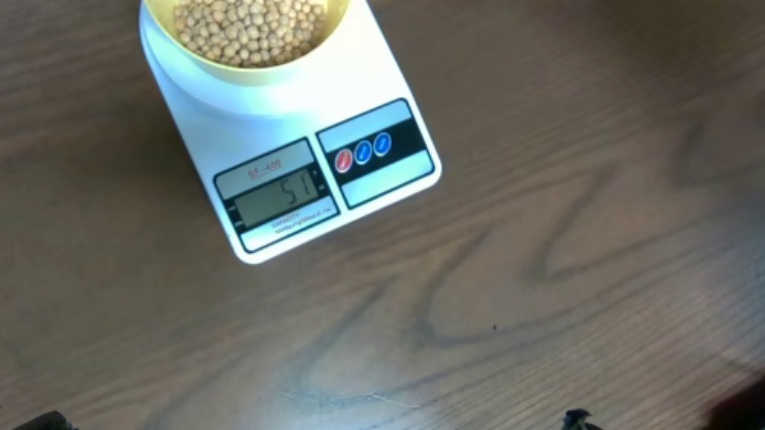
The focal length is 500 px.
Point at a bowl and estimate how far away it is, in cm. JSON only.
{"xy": [246, 77], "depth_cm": 27.1}
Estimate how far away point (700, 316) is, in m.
0.363
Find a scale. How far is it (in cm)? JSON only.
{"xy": [310, 145], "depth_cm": 32.5}
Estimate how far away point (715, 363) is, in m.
0.360
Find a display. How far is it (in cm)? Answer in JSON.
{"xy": [285, 192], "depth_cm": 32.3}
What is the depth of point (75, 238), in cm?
32.3
